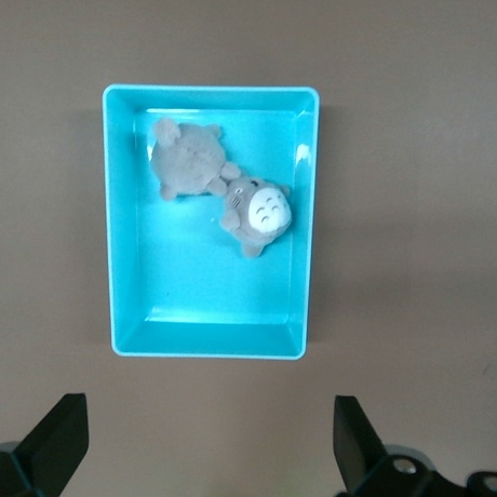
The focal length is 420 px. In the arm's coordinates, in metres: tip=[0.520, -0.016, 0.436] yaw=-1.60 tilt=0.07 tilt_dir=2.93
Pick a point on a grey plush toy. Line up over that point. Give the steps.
Grey plush toy: pixel (188, 157)
Where the gripper would land: (233, 257)
Gap right in the picture ~ -0.051 m
Gap up in the picture ~ 0.136 m
Picture right, in the arm's axes = (cos(yaw), sin(yaw)) = (cos(-1.60), sin(-1.60)) = (-0.029, -1.000)
Picture up, in the arm's axes = (-sin(yaw), cos(yaw)) = (1.000, -0.029)
Move = gap right * picture right + gap up * picture up = -0.051 * (-0.029, -1.000) + 0.136 * (1.000, -0.029) = (0.137, 0.047) m
Target = tip + move = (0.520, -0.016) + (0.137, 0.047) = (0.657, 0.031) m
Length of the move = sqrt(0.137**2 + 0.047**2) = 0.145 m
Lined up to begin with (within 0.02 m)? 0.145 >= 0.02, so no
